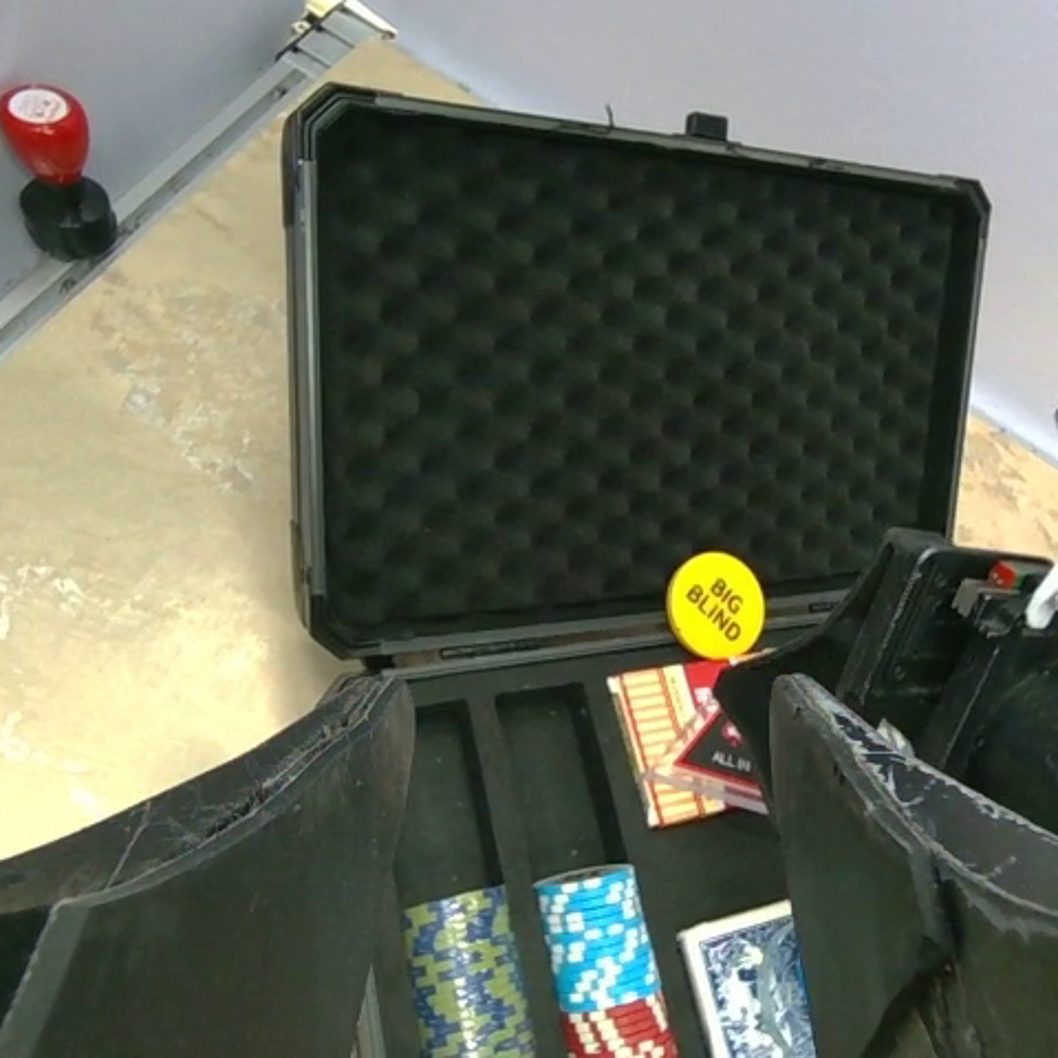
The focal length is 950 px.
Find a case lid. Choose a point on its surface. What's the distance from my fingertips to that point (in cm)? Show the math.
Where the fingertips would meet: at (588, 698), depth ≈ 14.8 cm
Case lid: at (633, 325), depth ≈ 42.1 cm
Ahead = object depth − fingertip depth = 42.1 − 14.8 = 27.3 cm
Right of the fingertips ≈ 0.6 cm
Down from the fingertips ≈ -11.9 cm
Straight-line distance = √(ahead² + right² + down²) = √(27.3² + 0.6² + (-11.9)²) = 29.8 cm
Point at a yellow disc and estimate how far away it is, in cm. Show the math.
Location: (717, 600)
Opposite edges: (715, 552), (715, 657)
Span in pixels = 657 − 552 = 105 px
Real span ≈ 5.0 cm
Depth = focal length × real span ÷ span in pixels = 950 × 5.0 ÷ 105 = 45.2 cm
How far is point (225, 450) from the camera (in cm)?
44.4
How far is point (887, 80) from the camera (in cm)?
55.8
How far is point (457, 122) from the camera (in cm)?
35.2
